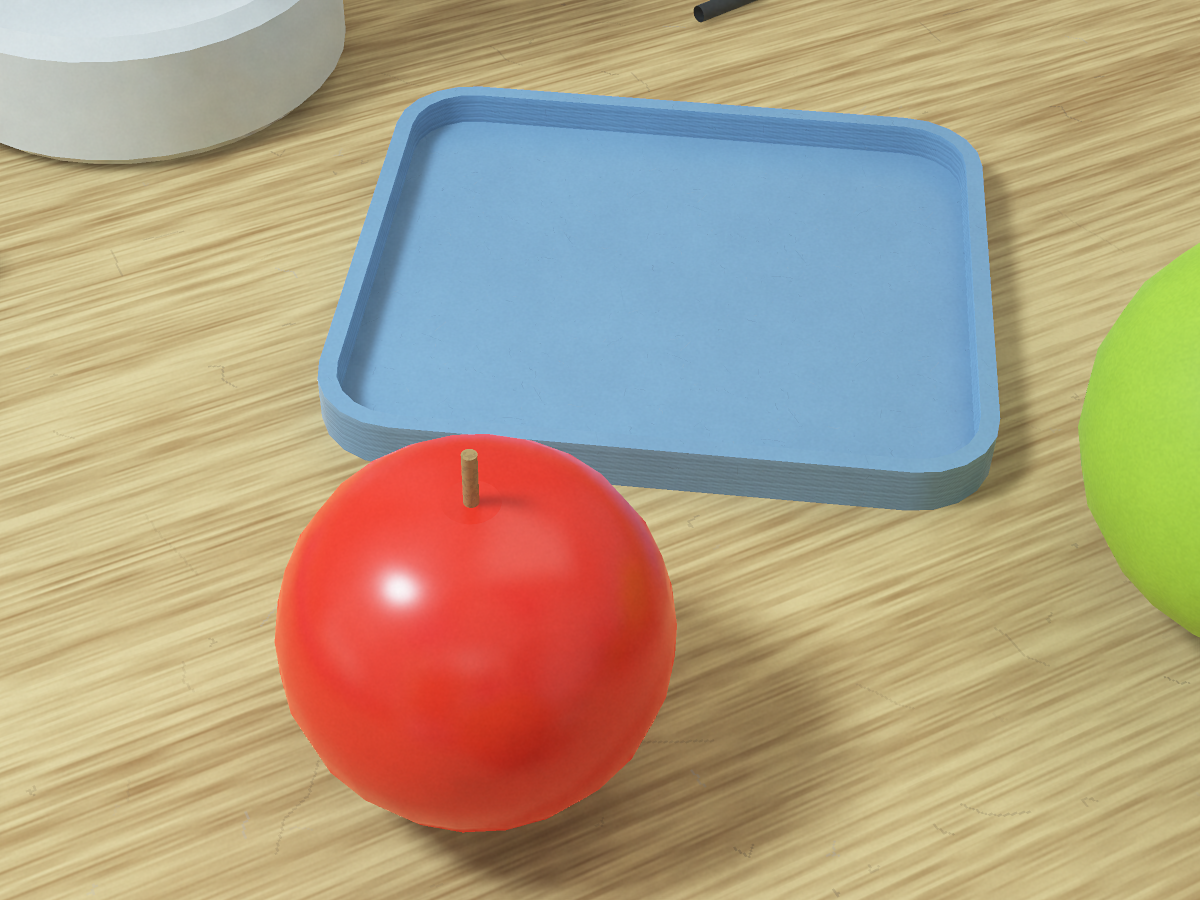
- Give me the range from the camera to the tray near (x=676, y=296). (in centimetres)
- 40.8 cm
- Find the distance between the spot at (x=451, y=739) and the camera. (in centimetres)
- 27.3 cm
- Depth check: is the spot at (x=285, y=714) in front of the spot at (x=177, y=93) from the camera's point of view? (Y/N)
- Y
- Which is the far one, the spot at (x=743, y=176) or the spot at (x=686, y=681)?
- the spot at (x=743, y=176)
